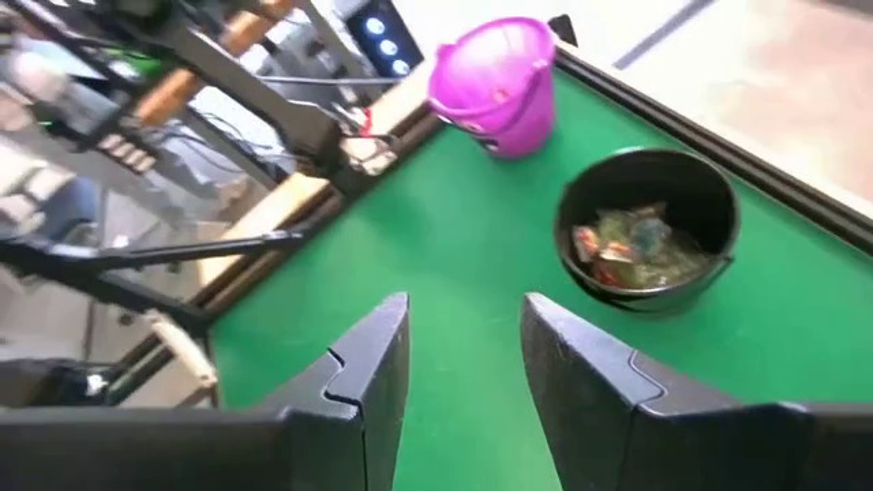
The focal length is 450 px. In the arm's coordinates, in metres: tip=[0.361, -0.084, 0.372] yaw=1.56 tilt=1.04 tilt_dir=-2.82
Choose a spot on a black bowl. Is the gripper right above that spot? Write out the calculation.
Black bowl: pixel (641, 177)
Spot straight below the gripper: (657, 477)
Gap right in the picture ≈ 0.060 m (measured parallel to the ground, though from here the point appears left of the landing spot)
Gap up in the picture ≈ 0.248 m
Picture right, in the arm's axes = (cos(yaw), sin(yaw)) = (cos(1.56), sin(1.56)) = (0.011, 1.000)
Picture up, in the arm's axes = (-sin(yaw), cos(yaw)) = (-1.000, 0.011)
Move = gap right * picture right + gap up * picture up = 0.060 * (0.011, 1.000) + 0.248 * (-1.000, 0.011) = (-0.247, 0.063) m
Target = tip + move = (0.361, -0.084) + (-0.247, 0.063) = (0.114, -0.021) m
Length of the move = sqrt((-0.247)^2 + 0.063^2) = 0.255 m
Lined up (within 0.02 m)? 0.255 >= 0.02, so no
